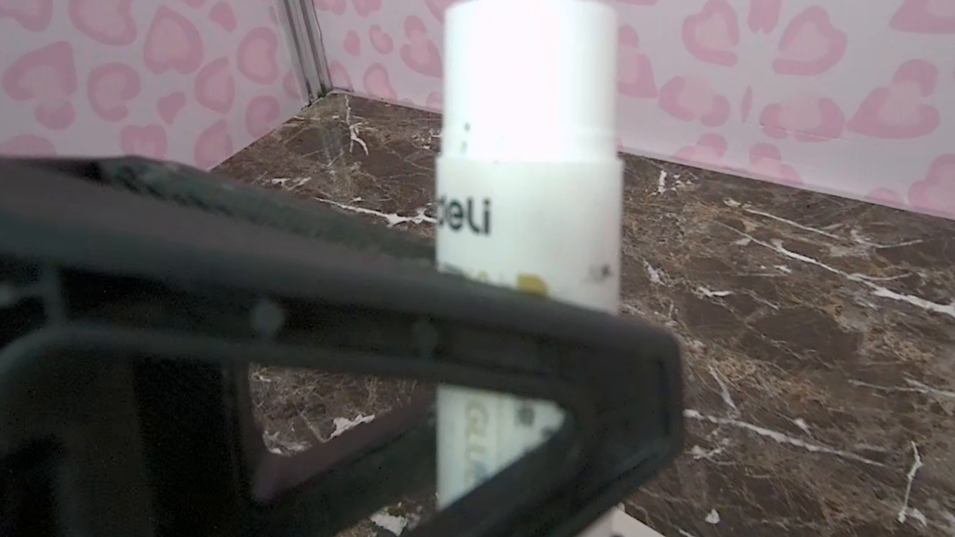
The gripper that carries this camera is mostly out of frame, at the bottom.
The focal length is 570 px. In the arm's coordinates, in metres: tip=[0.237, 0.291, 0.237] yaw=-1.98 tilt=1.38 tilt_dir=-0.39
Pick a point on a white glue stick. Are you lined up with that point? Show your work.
White glue stick: pixel (529, 170)
Going straight down, the gripper lands at: (509, 529)
Offset right in the picture ≈ 0.008 m
Offset up in the picture ≈ 0.012 m
Picture right, in the arm's axes = (cos(yaw), sin(yaw)) = (cos(-1.98), sin(-1.98)) = (-0.398, -0.917)
Picture up, in the arm's axes = (-sin(yaw), cos(yaw)) = (0.917, -0.398)
Move = offset right · picture right + offset up · picture up = 0.008 · (-0.398, -0.917) + 0.012 · (0.917, -0.398) = (0.008, -0.012) m
Target = tip + move = (0.237, 0.291) + (0.008, -0.012) = (0.245, 0.279) m
Length of the move = √(0.008² + (-0.012)²) = 0.014 m
Lined up (within 0.02 m)? 0.014 < 0.02, so yes
